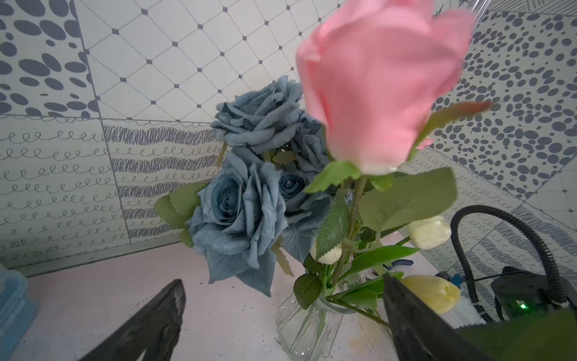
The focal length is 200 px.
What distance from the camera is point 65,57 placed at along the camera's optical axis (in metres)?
0.252

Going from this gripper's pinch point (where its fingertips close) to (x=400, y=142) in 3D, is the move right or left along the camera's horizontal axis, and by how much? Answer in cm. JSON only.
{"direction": "right", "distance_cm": 4.1}

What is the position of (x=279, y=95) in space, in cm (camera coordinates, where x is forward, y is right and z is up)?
(14.9, -0.4, 5.5)

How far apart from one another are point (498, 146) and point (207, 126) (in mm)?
710

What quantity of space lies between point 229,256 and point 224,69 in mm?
309

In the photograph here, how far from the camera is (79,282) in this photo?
361 millimetres

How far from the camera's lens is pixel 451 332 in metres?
0.063

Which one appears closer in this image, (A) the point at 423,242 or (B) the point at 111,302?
(A) the point at 423,242

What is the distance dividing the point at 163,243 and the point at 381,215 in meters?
0.495

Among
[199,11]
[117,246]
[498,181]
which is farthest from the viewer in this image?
[498,181]

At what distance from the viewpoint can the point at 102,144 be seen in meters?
0.323

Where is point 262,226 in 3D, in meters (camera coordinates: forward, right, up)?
(0.122, -0.013, -0.028)

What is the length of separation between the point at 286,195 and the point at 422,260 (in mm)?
651

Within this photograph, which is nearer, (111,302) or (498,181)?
(111,302)

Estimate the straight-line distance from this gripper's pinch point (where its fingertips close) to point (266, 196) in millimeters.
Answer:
49

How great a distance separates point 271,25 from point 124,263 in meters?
0.504

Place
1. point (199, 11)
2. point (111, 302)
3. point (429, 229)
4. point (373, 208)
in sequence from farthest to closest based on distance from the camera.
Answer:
point (111, 302) → point (199, 11) → point (429, 229) → point (373, 208)

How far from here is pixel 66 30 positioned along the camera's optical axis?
0.788ft

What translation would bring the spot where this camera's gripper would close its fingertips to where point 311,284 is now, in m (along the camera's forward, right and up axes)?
(0.153, 0.033, -0.074)

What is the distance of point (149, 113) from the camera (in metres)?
0.327

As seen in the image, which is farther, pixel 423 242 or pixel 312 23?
pixel 312 23

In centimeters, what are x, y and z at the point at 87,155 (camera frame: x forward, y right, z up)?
(32.2, -31.4, 3.0)

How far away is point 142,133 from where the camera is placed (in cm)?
34.0

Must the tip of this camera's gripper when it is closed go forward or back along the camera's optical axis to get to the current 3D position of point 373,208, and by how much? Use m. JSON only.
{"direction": "forward", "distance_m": 0.035}

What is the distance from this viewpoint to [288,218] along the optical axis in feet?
0.543

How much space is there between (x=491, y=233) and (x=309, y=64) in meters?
0.751

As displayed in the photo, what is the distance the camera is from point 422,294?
17.9 centimetres
